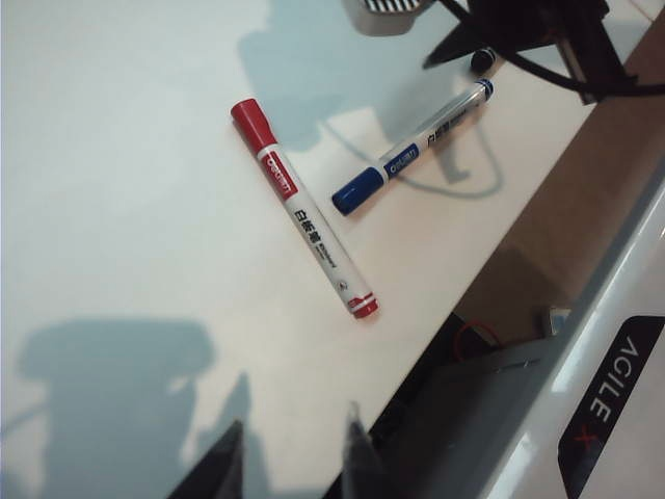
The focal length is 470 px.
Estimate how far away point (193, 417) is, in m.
0.238
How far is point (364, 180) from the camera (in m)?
0.283
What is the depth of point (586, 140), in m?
1.297
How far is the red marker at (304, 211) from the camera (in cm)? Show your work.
Physical size ≈ 14.3 cm
Edges: (239, 103), (367, 315)
Apparent size = √((367 − 239)² + (315 − 103)²) = 248 px
Distance = focal length × physical size / apparent size = 470 × 14.3 / 248 = 27.1 cm
